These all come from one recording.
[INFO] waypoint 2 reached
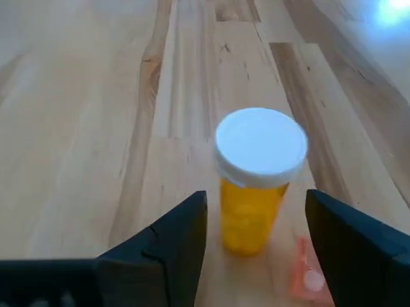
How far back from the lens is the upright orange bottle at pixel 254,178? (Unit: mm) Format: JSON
{"result_mm": 71}
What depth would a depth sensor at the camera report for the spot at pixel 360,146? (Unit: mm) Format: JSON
{"result_mm": 154}
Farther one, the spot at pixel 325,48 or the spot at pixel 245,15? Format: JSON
{"result": "spot at pixel 245,15"}
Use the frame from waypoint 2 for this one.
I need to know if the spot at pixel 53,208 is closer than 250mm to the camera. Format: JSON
{"result": true}
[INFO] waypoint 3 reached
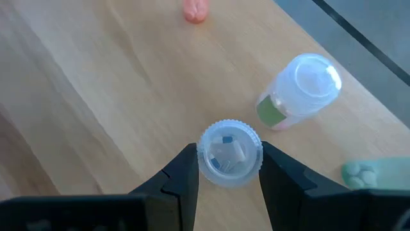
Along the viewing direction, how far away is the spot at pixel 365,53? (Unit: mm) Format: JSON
{"result_mm": 1341}
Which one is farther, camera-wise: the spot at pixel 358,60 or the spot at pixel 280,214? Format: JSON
{"result": "spot at pixel 358,60"}
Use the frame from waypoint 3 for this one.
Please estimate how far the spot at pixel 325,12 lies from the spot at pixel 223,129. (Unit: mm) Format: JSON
{"result_mm": 1696}
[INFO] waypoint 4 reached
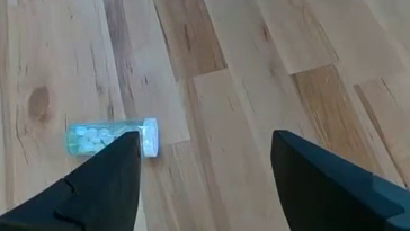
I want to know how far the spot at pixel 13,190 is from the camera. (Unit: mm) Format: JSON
{"result_mm": 254}
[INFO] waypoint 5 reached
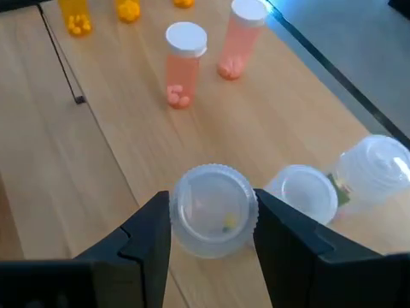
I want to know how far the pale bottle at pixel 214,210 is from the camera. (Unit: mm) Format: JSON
{"result_mm": 98}
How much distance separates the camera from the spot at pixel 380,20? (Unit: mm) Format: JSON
{"result_mm": 2125}
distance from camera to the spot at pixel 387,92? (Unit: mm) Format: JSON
{"result_mm": 1754}
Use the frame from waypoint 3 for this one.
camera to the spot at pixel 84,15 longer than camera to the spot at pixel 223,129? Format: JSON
{"result": true}
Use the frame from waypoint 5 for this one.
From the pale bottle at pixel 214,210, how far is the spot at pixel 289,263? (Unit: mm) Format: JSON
{"result_mm": 32}
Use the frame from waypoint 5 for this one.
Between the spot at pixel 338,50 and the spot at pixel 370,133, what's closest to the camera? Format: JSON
{"result": "spot at pixel 370,133"}
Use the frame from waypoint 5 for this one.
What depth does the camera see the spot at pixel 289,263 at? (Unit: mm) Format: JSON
{"result_mm": 73}
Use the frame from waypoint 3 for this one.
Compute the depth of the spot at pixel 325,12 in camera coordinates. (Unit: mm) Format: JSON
{"result_mm": 1415}
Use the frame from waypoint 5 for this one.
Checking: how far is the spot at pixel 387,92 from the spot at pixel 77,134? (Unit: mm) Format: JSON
{"result_mm": 1928}
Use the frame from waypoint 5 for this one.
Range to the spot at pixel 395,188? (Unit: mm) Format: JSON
{"result_mm": 142}
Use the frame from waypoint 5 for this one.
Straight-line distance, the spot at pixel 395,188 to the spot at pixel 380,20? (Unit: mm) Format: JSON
{"result_mm": 2524}
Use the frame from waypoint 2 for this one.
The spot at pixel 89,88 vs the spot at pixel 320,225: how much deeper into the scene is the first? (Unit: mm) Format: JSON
{"result_mm": 105}
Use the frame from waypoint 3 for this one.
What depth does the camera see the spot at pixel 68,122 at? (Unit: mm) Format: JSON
{"result_mm": 295}
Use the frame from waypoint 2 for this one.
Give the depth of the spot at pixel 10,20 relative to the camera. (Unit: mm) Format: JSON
{"result_mm": 258}
